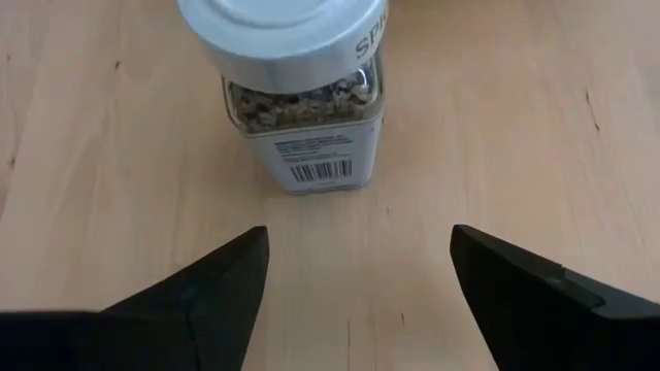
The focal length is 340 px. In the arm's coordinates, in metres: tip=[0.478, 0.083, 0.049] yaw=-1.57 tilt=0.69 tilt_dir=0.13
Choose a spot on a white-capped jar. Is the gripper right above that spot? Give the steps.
White-capped jar: at (292, 47)
Where the gripper would land: (364, 260)
Error right in the picture ≈ -0.011 m
Error up in the picture ≈ 0.026 m
Picture right, in the arm's axes = (cos(yaw), sin(yaw)) = (cos(-1.57), sin(-1.57)) = (0.001, -1.000)
Picture up, in the arm's axes = (-sin(yaw), cos(yaw)) = (1.000, 0.001)
Move = error right × picture right + error up × picture up = -0.011 × (0.001, -1.000) + 0.026 × (1.000, 0.001) = (0.026, 0.011) m
Goal = tip + move = (0.478, 0.083) + (0.026, 0.011) = (0.504, 0.094) m
Length of the move = √(0.026² + 0.011²) = 0.028 m
Lined up (within 0.02 m)? 0.028 ≥ 0.02, so no
